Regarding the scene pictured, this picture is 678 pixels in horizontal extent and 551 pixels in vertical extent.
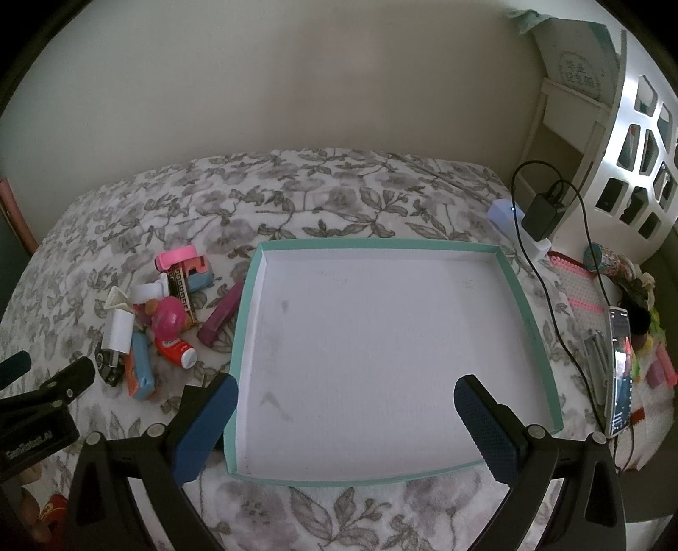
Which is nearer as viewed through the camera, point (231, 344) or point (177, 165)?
point (231, 344)

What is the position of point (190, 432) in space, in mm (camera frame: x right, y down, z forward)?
(-48, 42, 64)

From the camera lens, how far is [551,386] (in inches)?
7.35

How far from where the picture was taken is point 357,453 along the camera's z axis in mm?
185

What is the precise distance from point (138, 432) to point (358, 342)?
0.813 feet

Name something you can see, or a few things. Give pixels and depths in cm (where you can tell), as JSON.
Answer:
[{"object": "shallow teal-rimmed box", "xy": [245, 305], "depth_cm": 23.3}, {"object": "purple bar", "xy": [220, 318], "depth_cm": 24.7}, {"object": "white lattice shelf", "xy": [636, 140]}, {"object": "phone", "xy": [620, 369]}]

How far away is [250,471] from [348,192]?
376 mm

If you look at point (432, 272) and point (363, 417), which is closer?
point (363, 417)

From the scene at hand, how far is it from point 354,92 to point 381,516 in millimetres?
661

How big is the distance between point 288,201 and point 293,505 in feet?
1.215

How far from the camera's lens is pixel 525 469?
0.046 m

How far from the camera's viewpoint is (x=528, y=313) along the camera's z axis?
235 mm

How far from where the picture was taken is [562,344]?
23.9cm

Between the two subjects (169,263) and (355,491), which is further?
(169,263)

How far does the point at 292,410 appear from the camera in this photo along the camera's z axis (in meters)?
0.205

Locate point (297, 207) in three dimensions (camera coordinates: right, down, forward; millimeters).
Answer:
(-66, -131, 356)

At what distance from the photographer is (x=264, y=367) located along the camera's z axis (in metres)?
0.226

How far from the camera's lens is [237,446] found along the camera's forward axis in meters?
0.178
